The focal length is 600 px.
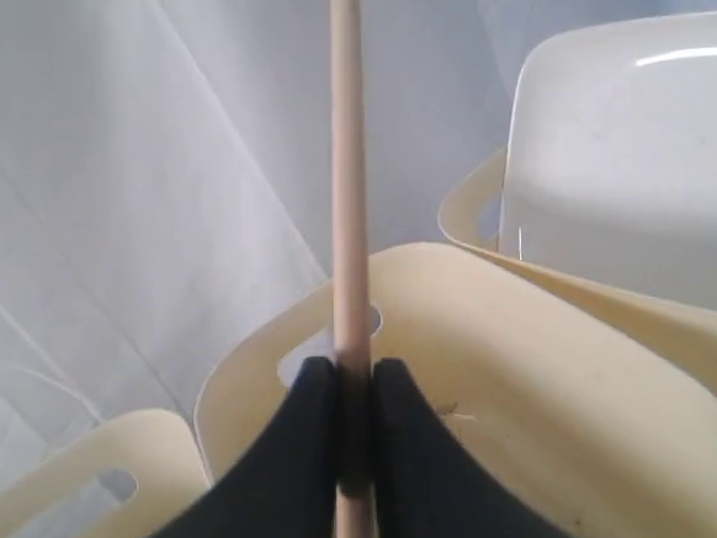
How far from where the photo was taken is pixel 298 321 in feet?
1.272

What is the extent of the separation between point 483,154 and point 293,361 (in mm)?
293

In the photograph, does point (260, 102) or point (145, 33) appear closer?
point (145, 33)

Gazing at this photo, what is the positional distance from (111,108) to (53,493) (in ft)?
0.833

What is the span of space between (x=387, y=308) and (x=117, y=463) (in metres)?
0.190

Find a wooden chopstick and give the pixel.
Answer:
(345, 158)

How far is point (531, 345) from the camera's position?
1.134 ft

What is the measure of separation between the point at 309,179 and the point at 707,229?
287mm

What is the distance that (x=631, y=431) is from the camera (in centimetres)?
29.6

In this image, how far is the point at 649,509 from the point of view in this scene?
1.046 feet

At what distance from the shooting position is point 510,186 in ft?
1.417

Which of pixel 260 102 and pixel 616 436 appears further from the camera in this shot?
pixel 260 102

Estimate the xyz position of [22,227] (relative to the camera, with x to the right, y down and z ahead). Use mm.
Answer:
(-241, -30, 432)

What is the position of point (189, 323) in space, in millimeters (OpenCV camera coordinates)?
(-144, 46, 517)

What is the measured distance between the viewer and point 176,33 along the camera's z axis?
0.421 m

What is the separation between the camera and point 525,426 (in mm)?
413

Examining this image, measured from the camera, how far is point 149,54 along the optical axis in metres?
0.421

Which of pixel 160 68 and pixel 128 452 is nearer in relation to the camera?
pixel 128 452
